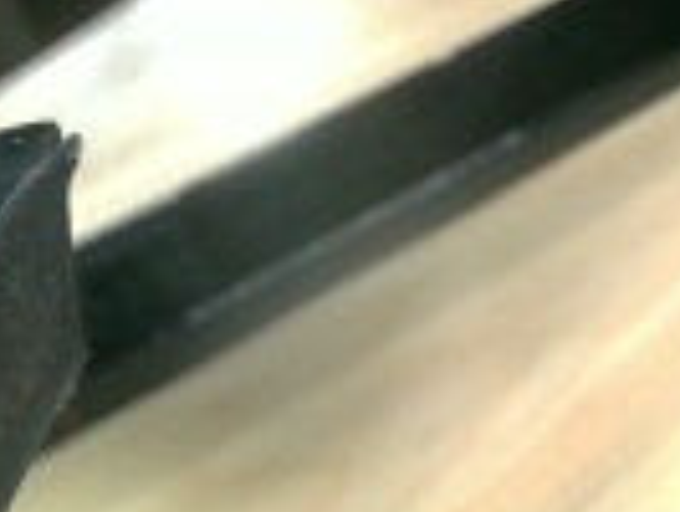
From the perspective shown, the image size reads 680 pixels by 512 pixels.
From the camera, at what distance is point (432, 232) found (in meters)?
0.21

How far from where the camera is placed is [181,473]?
18.7 cm

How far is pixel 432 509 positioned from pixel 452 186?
59 mm

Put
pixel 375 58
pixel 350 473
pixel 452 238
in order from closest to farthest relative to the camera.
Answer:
pixel 350 473 < pixel 452 238 < pixel 375 58

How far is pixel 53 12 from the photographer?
4.52 inches

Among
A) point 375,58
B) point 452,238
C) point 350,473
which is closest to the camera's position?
point 350,473

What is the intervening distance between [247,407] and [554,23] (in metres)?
0.10

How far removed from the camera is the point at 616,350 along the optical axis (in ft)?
0.64

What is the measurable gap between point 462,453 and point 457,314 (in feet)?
0.09

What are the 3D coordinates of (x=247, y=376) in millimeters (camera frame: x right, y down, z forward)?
(-16, 20, 197)

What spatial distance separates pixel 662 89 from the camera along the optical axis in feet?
0.74

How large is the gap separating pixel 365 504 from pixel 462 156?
0.220ft

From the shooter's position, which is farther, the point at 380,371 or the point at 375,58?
the point at 375,58

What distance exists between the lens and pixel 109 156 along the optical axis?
0.737 feet

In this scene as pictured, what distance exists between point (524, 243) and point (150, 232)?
6.9 centimetres

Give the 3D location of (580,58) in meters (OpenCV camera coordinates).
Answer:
(0.049, -0.040, 0.223)

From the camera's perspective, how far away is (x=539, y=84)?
0.720ft

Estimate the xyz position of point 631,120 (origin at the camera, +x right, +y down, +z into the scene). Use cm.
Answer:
(6.0, -2.8, 22.5)

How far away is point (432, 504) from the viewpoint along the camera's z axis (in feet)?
0.60

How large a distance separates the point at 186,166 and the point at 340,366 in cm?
5.4

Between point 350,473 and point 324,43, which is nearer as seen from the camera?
point 350,473

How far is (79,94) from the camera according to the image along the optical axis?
236mm
